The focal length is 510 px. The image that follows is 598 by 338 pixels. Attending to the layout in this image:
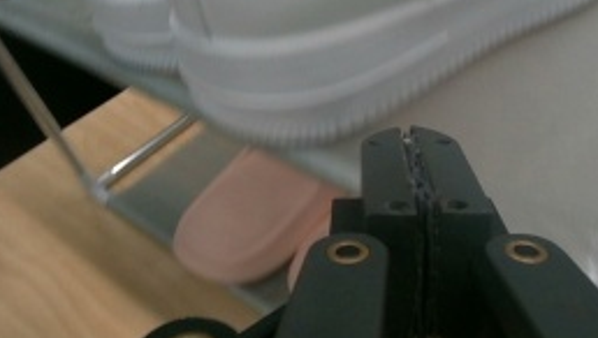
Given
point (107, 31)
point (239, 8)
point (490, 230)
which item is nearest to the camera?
point (490, 230)

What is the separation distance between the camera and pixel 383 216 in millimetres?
78

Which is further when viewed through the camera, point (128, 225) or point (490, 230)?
point (128, 225)

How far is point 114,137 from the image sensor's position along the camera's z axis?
1.724 feet

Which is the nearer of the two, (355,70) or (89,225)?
(355,70)

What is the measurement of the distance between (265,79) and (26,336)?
12.31 inches

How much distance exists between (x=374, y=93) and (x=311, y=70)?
0.99 inches

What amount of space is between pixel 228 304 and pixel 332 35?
24.9 cm

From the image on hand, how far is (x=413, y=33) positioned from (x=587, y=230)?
3.43 inches

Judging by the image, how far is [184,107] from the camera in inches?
8.14

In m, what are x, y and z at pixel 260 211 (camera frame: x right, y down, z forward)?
(-0.026, 0.030, 0.370)

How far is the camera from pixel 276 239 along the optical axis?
1.154 feet

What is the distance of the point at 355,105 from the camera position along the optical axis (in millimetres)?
175

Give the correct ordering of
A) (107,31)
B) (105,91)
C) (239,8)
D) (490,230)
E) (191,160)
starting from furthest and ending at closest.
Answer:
(105,91) → (191,160) → (107,31) → (239,8) → (490,230)

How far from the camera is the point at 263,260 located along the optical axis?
0.347m

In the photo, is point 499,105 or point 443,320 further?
point 499,105

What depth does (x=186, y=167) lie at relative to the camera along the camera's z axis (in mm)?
468

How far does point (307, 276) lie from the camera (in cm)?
6.7

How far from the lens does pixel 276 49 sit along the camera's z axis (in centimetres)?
16.3

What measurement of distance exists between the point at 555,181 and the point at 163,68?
6.28 inches

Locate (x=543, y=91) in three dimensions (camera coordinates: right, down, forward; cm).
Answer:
(9.4, -3.0, 18.2)

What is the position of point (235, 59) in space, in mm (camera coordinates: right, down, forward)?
(-20, -36, 167)

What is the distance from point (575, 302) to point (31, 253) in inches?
17.95
